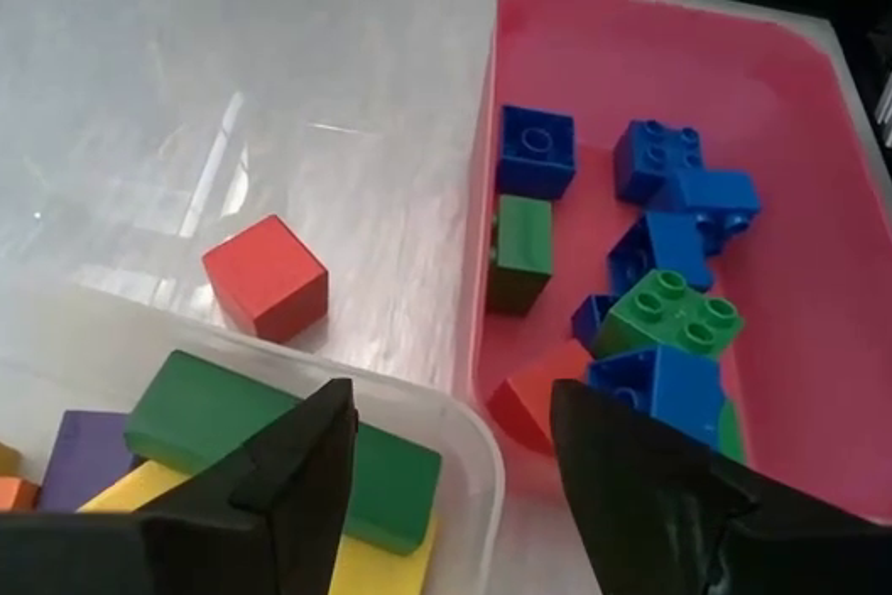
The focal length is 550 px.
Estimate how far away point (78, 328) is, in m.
0.193
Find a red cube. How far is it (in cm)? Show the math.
Pixel: (269, 274)
Edges: (238, 233), (302, 332)
Span in the image = sqrt((302 - 238)**2 + (332 - 233)**2) = 118 px
True span ~ 4.1 cm
Depth = focal length * true span / span in the image = 550 * 4.1 / 118 = 19.1 cm
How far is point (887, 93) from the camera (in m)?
0.297
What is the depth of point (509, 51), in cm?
22.7
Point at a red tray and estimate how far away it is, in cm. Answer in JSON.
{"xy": [859, 254], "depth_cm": 17.4}
